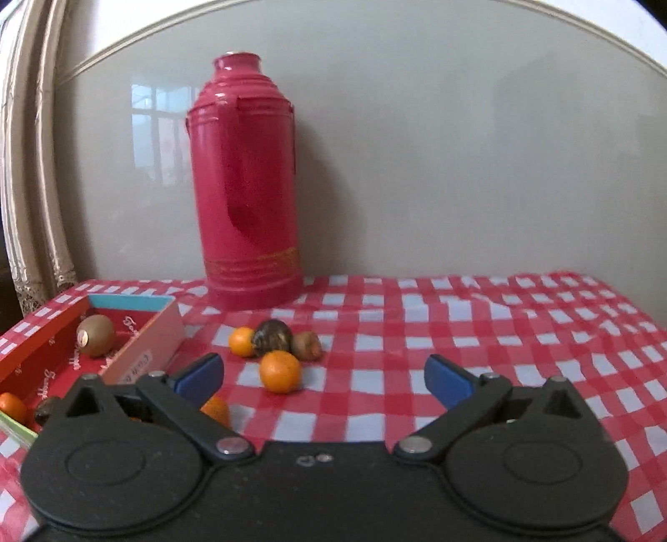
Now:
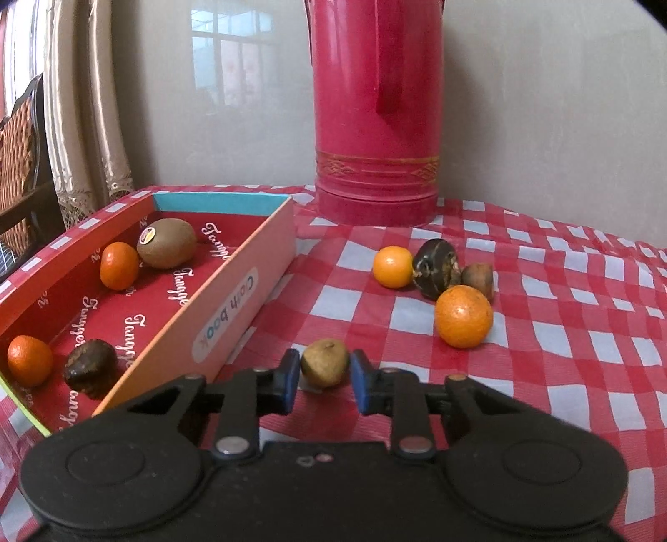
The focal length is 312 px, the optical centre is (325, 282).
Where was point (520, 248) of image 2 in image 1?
[360, 313]
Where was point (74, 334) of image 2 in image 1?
[40, 395]
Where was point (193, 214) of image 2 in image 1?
[116, 310]
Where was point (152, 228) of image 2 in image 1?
[87, 321]
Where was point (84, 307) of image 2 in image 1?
[46, 377]
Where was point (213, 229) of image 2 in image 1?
[131, 321]
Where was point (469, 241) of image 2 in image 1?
[315, 313]
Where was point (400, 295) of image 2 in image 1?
[249, 361]
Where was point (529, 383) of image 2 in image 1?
[331, 414]
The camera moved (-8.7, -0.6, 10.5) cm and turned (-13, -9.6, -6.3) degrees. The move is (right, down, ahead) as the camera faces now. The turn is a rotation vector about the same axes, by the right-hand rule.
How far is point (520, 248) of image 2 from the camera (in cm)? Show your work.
In image 1: (360, 313)
Lens distortion: too large to triangulate
Estimated depth ≈ 26.4 cm
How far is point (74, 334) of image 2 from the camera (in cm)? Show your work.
In image 1: (40, 395)
Lens distortion: too large to triangulate
Estimated depth ≈ 19.1 cm
